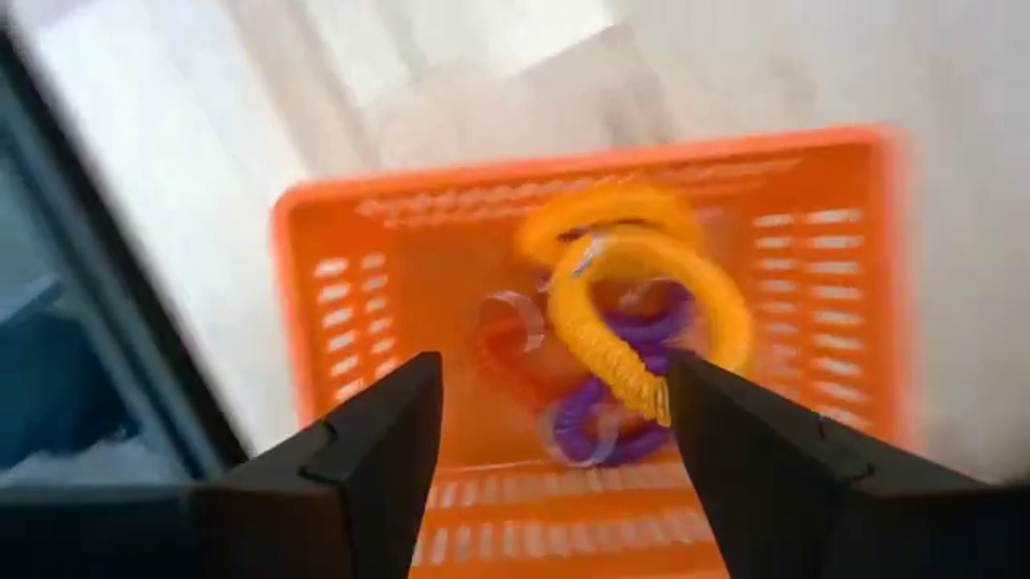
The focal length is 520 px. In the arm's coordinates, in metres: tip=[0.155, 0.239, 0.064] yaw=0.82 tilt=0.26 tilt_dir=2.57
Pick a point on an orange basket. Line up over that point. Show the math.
Orange basket: pixel (395, 256)
Where the gripper would land: (553, 316)
Error right in the image ≈ -0.056 m
Error up in the image ≈ 0.022 m
Image right, in the arm's axes = (cos(yaw), sin(yaw)) = (cos(0.82), sin(0.82)) = (0.682, 0.731)
Image up, in the arm's axes = (-sin(yaw), cos(yaw)) = (-0.731, 0.682)
Move = error right × image right + error up × image up = -0.056 × (0.682, 0.731) + 0.022 × (-0.731, 0.682) = (-0.054, -0.026) m
Goal = tip + move = (0.155, 0.239) + (-0.054, -0.026) = (0.101, 0.213) m
Distance to move = √((-0.054)² + (-0.026)²) = 0.060 m
Already lined up (within 0.02 m)? 0.060 ≥ 0.02, so no
